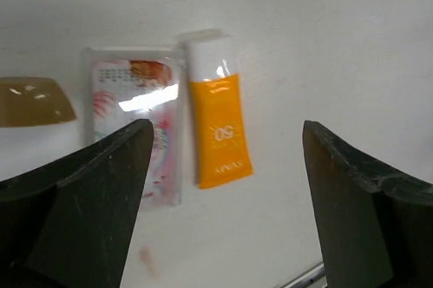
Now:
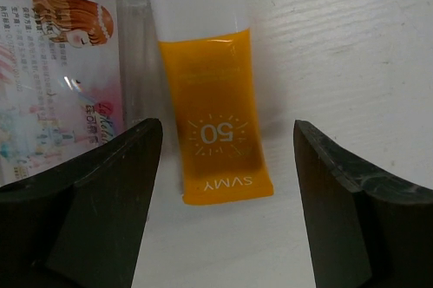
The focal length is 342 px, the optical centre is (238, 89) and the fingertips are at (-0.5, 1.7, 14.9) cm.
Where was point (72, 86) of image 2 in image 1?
[146, 113]
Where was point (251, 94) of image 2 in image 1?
[240, 108]
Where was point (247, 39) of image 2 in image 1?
[237, 79]
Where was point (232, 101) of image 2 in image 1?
[232, 113]
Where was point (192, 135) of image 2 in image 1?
[210, 136]
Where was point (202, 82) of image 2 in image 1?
[217, 103]
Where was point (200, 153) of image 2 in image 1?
[214, 147]
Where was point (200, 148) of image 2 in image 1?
[214, 144]
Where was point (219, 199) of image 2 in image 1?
[222, 180]
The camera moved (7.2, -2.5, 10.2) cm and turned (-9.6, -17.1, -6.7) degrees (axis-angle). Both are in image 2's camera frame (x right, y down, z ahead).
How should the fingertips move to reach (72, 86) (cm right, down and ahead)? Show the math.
Match in image 1: (146, 113)
Lens distortion: small
With the camera's turn undone = (146, 113) rotated by (9.6, 17.1, 6.7) degrees = (251, 51)
Shift in x = 251 - 72 = 179 px
Pixels from centre = 251 - 238 = 13 px
Depth = (focal length × move right - pixels from centre × move ahead) / shift = (342 × 7.2 - 13 × 10.2) / 179 = (2462.4 - 132.6) / 179 = 2329.8 / 179 = 13.0 cm
Right of the camera = (x - centre x) × depth / focal length = (72 - 238) × 13.0 / 342 = -6.3 cm
Down from the camera = (y - centre y) × depth / focal length = (86 - 89) × 13.0 / 342 = -0.1 cm
Offset = (right, down, depth) - fingertips = (-6.3, -0.1, 13.0) - (-0.5, 1.7, 14.9) = (-5.8, -1.8, -1.9) cm
Would closing now pinch that exact spot? no
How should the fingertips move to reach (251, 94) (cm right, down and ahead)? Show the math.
Match in image 1: (240, 108)
Lens distortion: small
With the camera's turn undone = (240, 108) rotated by (9.6, 17.1, 6.7) degrees = (347, 56)
Shift in x = 347 - 251 = 96 px
Pixels from centre = 347 - 238 = 109 px
Depth = (focal length × move right - pixels from centre × move ahead) / shift = (342 × 7.2 - 109 × 10.2) / 96 = (2462.4 - 1111.8) / 96 = 1350.6 / 96 = 14.1 cm
Right of the camera = (x - centre x) × depth / focal length = (251 - 238) × 14.1 / 342 = 0.5 cm
Down from the camera = (y - centre y) × depth / focal length = (94 - 89) × 14.1 / 342 = 0.2 cm
Offset = (right, down, depth) - fingertips = (0.5, 0.2, 14.1) - (-0.5, 1.7, 14.9) = (1.0, -1.5, -0.8) cm
Would closing now pinch that exact spot? maybe
